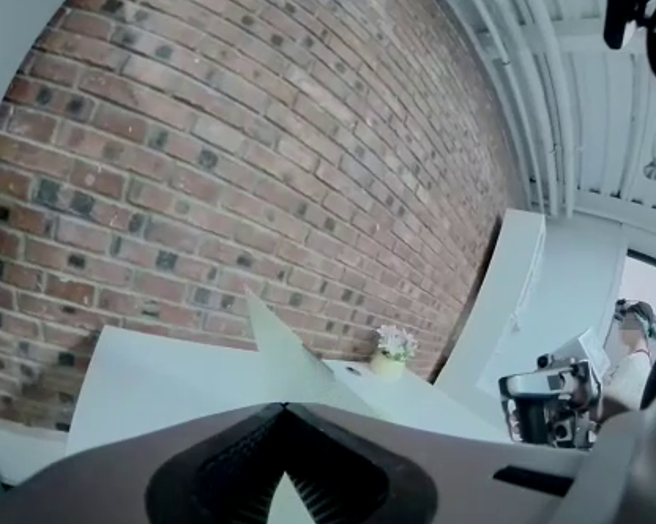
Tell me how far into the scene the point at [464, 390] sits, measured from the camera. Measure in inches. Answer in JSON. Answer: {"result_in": 51.0}
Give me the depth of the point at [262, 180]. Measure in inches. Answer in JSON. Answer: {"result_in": 20.7}
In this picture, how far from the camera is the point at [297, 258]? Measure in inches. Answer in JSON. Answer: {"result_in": 25.0}
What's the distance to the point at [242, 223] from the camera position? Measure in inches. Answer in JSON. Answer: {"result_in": 20.4}
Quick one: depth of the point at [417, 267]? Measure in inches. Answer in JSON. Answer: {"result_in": 40.1}
